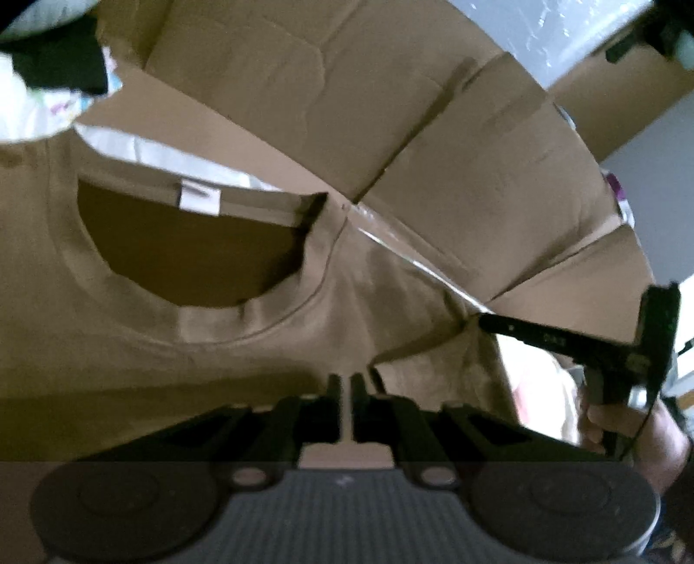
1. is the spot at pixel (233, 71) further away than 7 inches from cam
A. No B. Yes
B
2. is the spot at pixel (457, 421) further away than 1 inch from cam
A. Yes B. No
A
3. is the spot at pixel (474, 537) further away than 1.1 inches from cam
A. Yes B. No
A
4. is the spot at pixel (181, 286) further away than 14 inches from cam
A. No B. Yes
A
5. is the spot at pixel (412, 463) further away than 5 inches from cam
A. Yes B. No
B
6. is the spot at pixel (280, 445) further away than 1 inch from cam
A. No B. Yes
B
